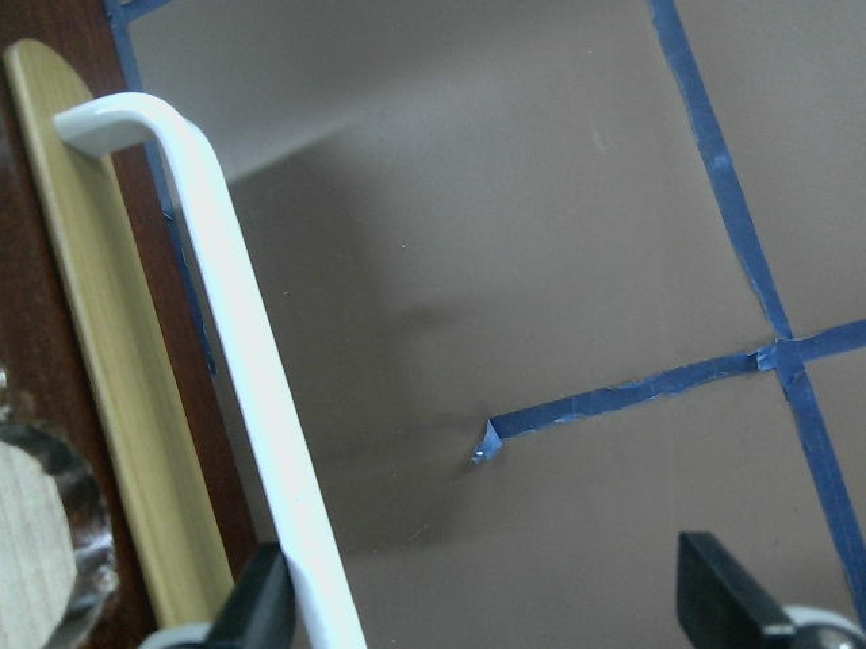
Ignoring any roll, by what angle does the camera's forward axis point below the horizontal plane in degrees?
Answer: 77
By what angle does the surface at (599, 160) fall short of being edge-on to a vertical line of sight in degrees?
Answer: 90
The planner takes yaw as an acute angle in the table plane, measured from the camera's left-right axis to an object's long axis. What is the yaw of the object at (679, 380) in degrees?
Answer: 20
